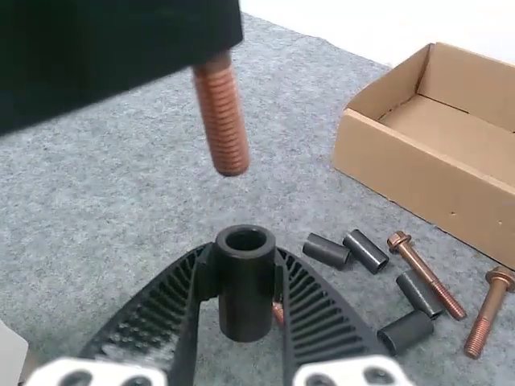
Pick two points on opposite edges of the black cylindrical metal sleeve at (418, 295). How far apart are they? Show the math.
Real size ≈ 1.7 cm
Opposite edges: (410, 302), (429, 287)
Size in pixels = √((429 − 410)² + (302 − 287)²) = 24 px
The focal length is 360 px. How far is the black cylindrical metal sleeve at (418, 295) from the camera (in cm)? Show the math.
Depth = focal length × real size / size in pixels = 360 × 1.7 / 24 = 25.5 cm
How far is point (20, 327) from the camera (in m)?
0.25
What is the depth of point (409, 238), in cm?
29.0
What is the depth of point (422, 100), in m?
0.44
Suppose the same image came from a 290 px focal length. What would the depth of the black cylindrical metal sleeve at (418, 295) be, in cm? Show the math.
Depth = focal length × real size / size in pixels = 290 × 1.7 / 24 = 20.5 cm
